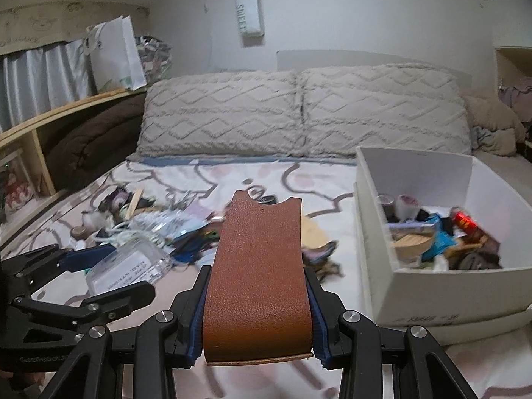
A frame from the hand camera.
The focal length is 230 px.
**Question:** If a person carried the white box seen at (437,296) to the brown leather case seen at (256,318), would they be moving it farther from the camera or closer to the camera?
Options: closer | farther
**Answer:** closer

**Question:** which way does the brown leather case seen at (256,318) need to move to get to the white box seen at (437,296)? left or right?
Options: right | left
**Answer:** right

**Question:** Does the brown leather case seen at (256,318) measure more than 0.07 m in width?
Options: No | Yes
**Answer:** No

